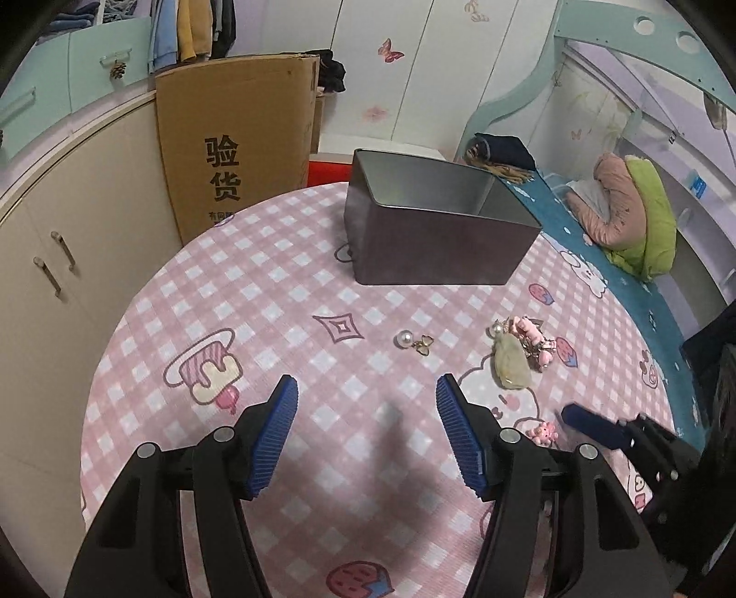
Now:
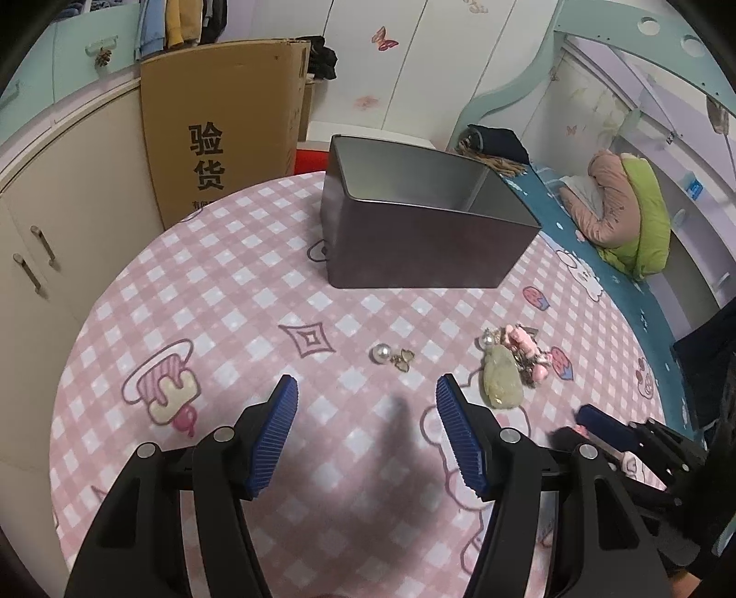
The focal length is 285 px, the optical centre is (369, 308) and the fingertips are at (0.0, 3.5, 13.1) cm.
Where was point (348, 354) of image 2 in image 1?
[375, 341]
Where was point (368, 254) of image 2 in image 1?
[391, 254]
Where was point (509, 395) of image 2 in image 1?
[518, 377]
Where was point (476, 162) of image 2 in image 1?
[483, 171]
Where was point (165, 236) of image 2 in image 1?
[200, 239]
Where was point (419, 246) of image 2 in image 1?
[435, 246]
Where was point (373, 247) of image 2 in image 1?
[396, 247]
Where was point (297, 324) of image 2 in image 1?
[329, 315]
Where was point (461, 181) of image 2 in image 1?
[470, 188]
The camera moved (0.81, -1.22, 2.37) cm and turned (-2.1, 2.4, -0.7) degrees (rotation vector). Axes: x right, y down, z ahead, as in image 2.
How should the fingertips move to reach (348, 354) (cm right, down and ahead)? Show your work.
In image 1: (375, 341)
Lens distortion: small
With the camera's turn undone = (375, 341) rotated by (2.1, -2.4, 0.7) degrees = (363, 330)
Shift in y = 330 - 354 = -24 px
Pixels from centre = 330 - 308 = 22 px
Depth = (focal length × move down - pixels from centre × move ahead) / shift = (285 × (-1.22) - 22 × 2.37) / (-24) = (-347.7 - 52.14) / (-24) = -399.84 / (-24) = 16.7 cm
Right of the camera = (x - centre x) × depth / focal length = (348 - 369) × 16.7 / 285 = -1.2 cm
Down from the camera = (y - centre y) × depth / focal length = (354 - 308) × 16.7 / 285 = 2.7 cm
From the fingertips = (right, down, depth) - fingertips = (-1.2, 2.7, 16.7) - (0.0, 3.5, 13.1) = (-1.2, -0.8, 3.6) cm
Between the fingers? no
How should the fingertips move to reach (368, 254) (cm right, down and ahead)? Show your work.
In image 1: (391, 254)
Lens distortion: small
With the camera's turn undone = (391, 254) rotated by (2.1, -2.4, 0.7) degrees = (380, 243)
Shift in x = 380 - 368 = 12 px
Pixels from centre = 380 - 369 = 11 px
Depth = (focal length × move right - pixels from centre × move ahead) / shift = (285 × 0.81 - 11 × 2.37) / 12 = (230.85 - 26.07) / 12 = 204.78 / 12 = 17.1 cm
Right of the camera = (x - centre x) × depth / focal length = (368 - 369) × 17.1 / 285 = -0.1 cm
Down from the camera = (y - centre y) × depth / focal length = (254 - 308) × 17.1 / 285 = -3.2 cm
From the fingertips = (right, down, depth) - fingertips = (-0.1, -3.2, 17.1) - (0.0, 3.5, 13.1) = (-0.1, -6.7, 4.0) cm
Between the fingers? no
